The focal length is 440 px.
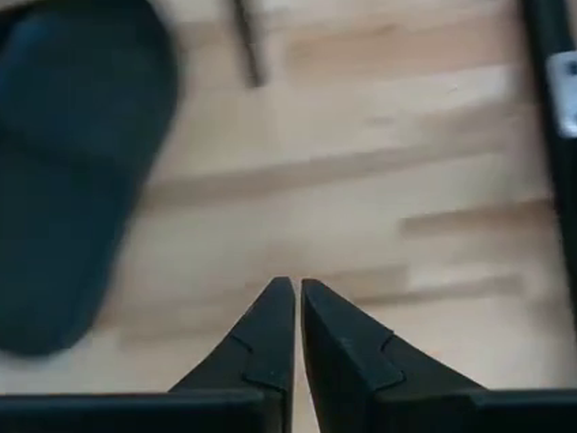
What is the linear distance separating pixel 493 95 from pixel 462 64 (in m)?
0.028

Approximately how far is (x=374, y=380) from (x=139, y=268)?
0.237 m

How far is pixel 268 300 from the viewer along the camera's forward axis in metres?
0.090

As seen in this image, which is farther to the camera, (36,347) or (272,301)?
(36,347)

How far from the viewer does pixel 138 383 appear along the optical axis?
270 mm

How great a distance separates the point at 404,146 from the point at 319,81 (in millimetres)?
69

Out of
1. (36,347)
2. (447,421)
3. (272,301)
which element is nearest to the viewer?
(447,421)

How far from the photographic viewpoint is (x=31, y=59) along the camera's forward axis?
264mm

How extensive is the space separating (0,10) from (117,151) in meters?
0.129

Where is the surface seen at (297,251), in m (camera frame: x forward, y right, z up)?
(0.278, 0.005, -0.022)

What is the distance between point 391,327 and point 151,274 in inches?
6.05

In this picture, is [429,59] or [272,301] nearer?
[272,301]

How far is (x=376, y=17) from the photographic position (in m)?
0.290

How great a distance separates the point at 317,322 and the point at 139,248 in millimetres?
212

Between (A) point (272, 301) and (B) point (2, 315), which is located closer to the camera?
(A) point (272, 301)

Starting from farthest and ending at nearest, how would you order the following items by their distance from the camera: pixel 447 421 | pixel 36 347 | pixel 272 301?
pixel 36 347 → pixel 272 301 → pixel 447 421

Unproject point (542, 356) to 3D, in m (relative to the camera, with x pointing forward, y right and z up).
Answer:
(0.277, 0.156, -0.086)

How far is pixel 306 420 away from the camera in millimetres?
272

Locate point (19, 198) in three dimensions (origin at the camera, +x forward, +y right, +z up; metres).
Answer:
(0.268, -0.170, 0.012)

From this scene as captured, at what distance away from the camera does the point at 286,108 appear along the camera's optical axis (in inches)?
11.20

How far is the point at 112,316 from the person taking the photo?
27.2cm

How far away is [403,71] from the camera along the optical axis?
288 mm

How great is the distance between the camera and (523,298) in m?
0.280
